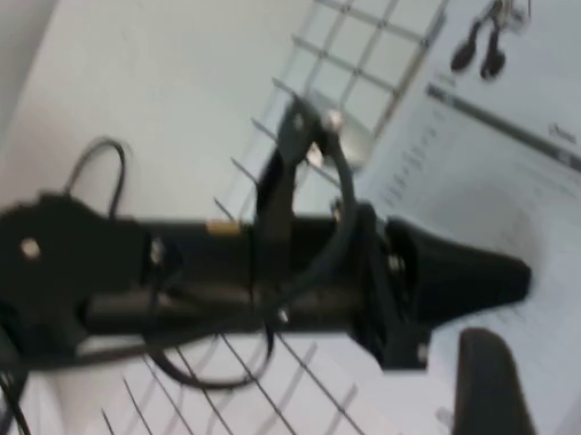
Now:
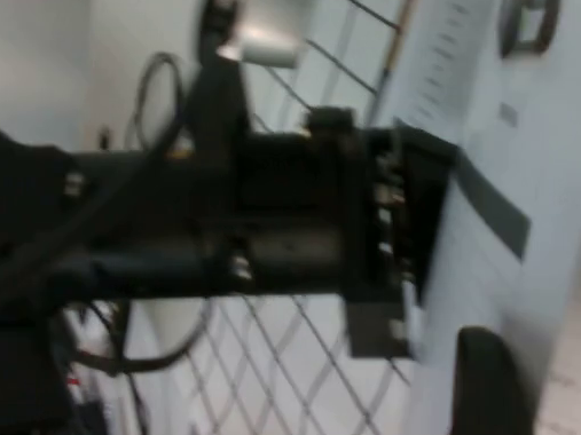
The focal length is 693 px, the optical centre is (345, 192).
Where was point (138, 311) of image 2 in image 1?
[40, 374]
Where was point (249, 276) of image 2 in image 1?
[286, 318]
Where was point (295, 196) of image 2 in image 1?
[333, 257]
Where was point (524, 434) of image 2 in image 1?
on the gripper
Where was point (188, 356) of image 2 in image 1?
[105, 417]
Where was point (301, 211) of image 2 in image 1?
[337, 269]
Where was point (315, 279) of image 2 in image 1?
[339, 323]
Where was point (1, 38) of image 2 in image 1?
out of view
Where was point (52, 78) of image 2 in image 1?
out of view
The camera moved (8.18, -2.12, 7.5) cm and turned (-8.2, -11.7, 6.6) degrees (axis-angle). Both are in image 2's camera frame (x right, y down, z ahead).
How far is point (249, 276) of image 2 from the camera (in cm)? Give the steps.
In image 1: (286, 318)
Lens distortion: small
Without the rotation = (286, 318) rotated by (8.2, 11.7, -6.6) degrees = (437, 215)
Disparity in x = 437 − 249 = 188 px
Pixels from centre = 437 − 345 = 92 px
Depth = (focal length × move right − pixels from centre × move ahead) ÷ disparity = (693 × 8.18 − 92 × 7.5) ÷ 188 = (5668.74 − 690) ÷ 188 = 4978.74 ÷ 188 = 26.5 cm
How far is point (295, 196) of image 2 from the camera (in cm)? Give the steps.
In image 1: (333, 257)
Lens distortion: small
Without the rotation = (333, 257) rotated by (8.2, 11.7, -6.6) degrees = (478, 150)
Disparity in x = 478 − 295 = 183 px
Pixels from centre = 478 − 345 = 133 px
Depth = (focal length × move right − pixels from centre × move ahead) ÷ disparity = (693 × 8.18 − 133 × 7.5) ÷ 183 = (5668.74 − 997.5) ÷ 183 = 4671.24 ÷ 183 = 25.5 cm
